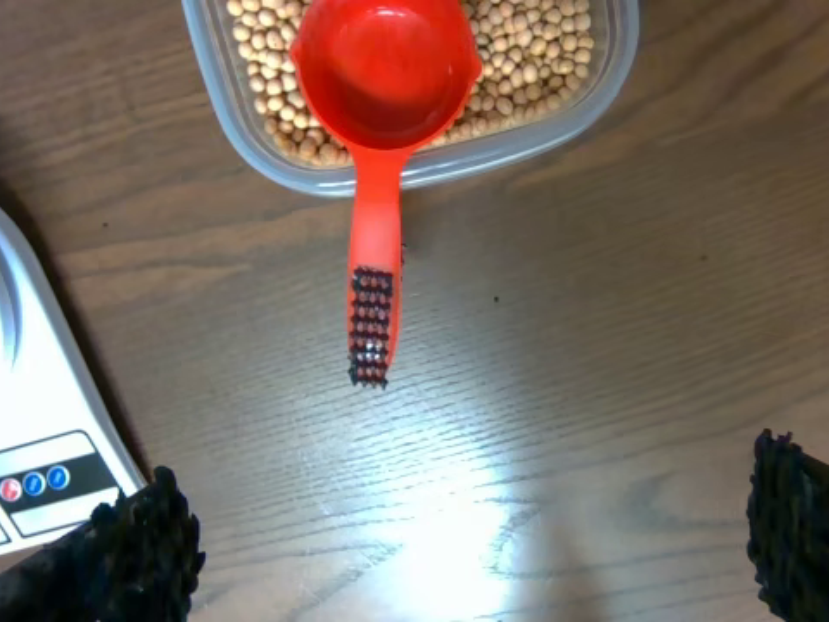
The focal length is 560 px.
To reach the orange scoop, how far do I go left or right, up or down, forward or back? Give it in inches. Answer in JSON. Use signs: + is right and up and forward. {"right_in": -1.0, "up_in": 2.7, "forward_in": 6.4}
